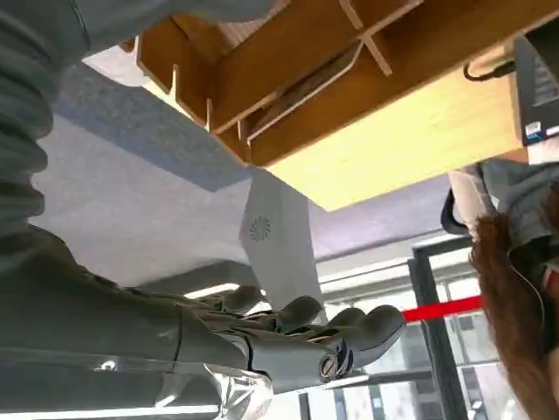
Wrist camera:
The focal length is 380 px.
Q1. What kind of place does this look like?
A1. An indoor room, like an office

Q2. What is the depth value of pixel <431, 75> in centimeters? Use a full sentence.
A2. Pixel <431, 75> sits 17.4 cm from the camera.

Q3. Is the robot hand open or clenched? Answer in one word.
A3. Open

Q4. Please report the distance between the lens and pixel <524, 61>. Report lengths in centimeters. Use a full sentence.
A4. In camera coordinates, pixel <524, 61> has a depth of 34.4 cm.

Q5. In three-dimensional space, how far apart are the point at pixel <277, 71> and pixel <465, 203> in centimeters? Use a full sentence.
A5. Measured point to point, the point at pixel <277, 71> and pixel <465, 203> are 78.5 cm apart.

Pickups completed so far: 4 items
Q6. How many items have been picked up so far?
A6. 4 items

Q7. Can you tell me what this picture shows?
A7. A dark robotic hand reaches across a tilted view of a room with wooden furniture, large windows and a person with long brown hair at the right edge.

